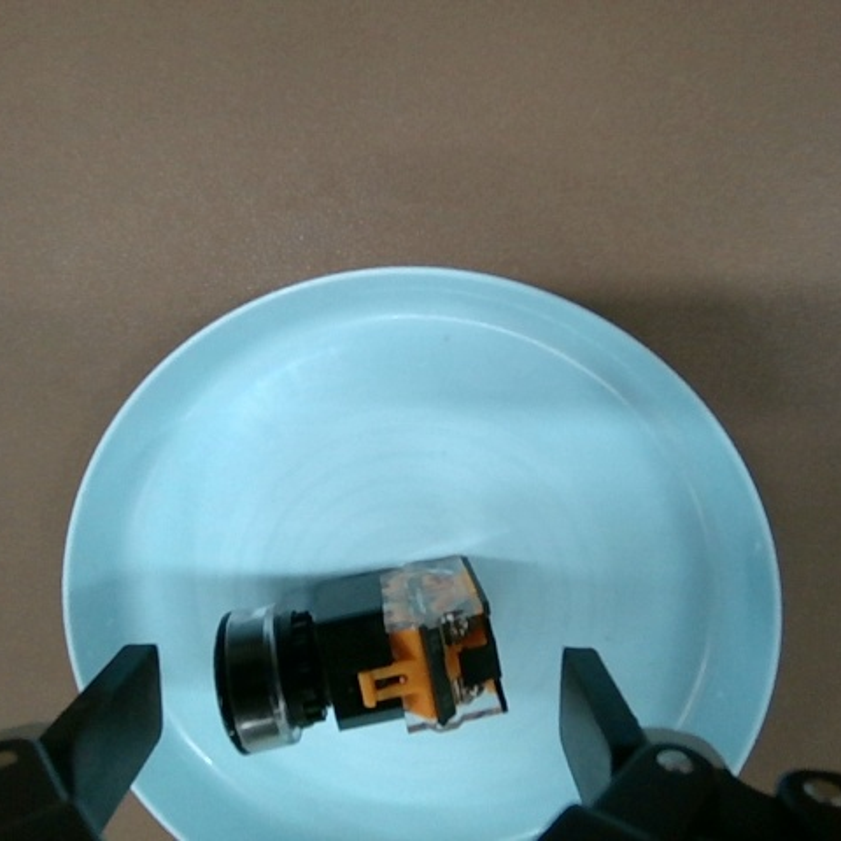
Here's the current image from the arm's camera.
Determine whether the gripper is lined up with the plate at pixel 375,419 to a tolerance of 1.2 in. no
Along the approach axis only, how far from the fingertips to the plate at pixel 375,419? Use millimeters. 23
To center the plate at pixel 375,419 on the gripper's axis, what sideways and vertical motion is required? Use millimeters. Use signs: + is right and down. (3, -63)
